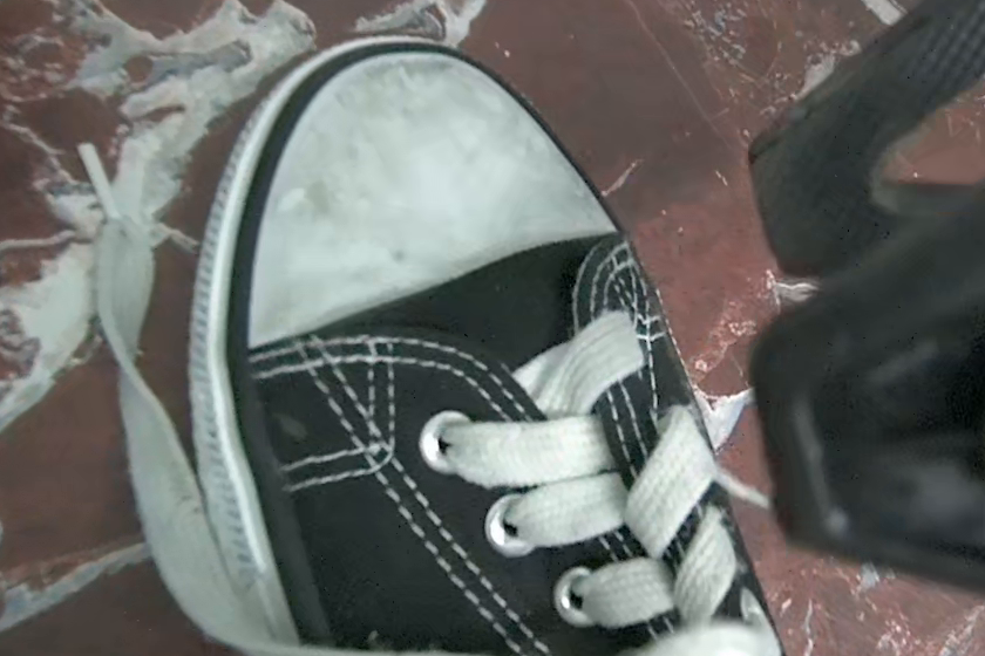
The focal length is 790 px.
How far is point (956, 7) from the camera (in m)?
0.082
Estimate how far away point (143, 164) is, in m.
0.164
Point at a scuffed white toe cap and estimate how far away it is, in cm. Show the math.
Location: (422, 179)
Edges: (357, 60), (431, 286)
Size in the image = sqrt((431 - 357)^2 + (286 - 60)^2) = 238 px
Real size: about 4.3 cm
Distance from the camera = focal length * real size / size in the image = 790 * 4.3 / 238 = 14.3 cm
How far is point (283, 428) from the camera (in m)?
0.128
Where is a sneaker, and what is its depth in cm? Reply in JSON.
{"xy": [446, 526], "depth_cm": 13.1}
